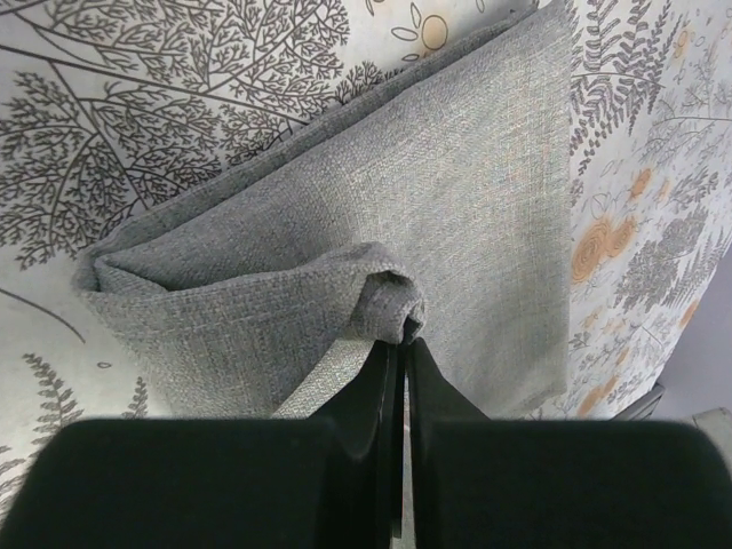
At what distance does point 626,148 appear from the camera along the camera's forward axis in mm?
260

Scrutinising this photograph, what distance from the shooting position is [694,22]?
0.799 ft

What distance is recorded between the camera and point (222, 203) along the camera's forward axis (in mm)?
128

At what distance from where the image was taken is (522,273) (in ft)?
0.75

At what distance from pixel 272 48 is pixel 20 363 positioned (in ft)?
0.31

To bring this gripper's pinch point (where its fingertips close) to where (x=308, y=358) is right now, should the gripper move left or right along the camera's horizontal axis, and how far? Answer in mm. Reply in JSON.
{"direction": "left", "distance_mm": 27}

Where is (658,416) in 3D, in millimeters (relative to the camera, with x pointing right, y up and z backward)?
(440, -215, -697)

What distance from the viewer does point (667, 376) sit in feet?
2.23

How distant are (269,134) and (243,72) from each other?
0.65 inches

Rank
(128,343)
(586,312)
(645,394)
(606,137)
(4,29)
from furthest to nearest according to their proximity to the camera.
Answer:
1. (645,394)
2. (586,312)
3. (606,137)
4. (128,343)
5. (4,29)

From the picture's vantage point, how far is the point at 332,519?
1.60 inches

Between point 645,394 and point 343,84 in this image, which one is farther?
point 645,394

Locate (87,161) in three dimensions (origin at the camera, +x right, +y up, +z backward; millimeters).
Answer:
(-59, 24, -110)

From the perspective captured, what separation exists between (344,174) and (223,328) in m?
0.05

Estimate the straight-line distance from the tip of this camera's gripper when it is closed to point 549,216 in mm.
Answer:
104

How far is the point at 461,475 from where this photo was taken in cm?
3.1

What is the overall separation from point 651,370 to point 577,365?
260mm

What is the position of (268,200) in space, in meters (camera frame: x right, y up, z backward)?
(-0.025, 0.019, -0.130)

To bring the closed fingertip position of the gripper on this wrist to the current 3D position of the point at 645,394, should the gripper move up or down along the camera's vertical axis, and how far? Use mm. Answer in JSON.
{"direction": "down", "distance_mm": 142}

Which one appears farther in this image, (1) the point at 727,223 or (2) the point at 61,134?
(1) the point at 727,223

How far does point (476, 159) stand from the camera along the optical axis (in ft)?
0.56

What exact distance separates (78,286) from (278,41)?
0.243 ft

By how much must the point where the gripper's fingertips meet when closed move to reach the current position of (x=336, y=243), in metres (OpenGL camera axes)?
(-0.020, 0.030, -0.001)

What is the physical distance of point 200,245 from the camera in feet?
0.42

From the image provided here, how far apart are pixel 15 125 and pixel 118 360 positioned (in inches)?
2.47

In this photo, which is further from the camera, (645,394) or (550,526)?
(645,394)

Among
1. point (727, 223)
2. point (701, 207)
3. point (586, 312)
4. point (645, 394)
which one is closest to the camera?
point (586, 312)
